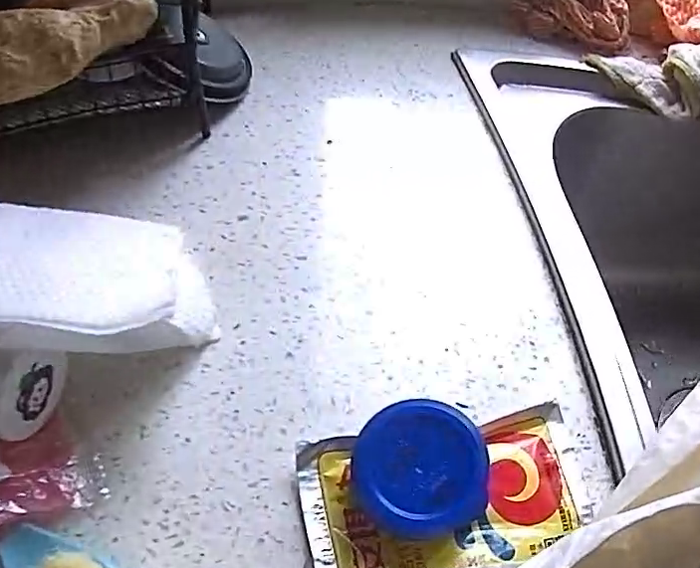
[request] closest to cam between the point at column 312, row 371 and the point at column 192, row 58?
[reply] point at column 312, row 371
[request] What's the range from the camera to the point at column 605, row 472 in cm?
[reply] 20.9
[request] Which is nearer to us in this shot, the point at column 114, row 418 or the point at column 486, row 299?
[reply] point at column 114, row 418
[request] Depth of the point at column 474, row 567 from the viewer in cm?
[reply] 16.7
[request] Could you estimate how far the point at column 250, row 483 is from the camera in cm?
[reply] 19.7
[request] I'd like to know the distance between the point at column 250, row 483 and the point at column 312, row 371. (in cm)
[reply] 4.9
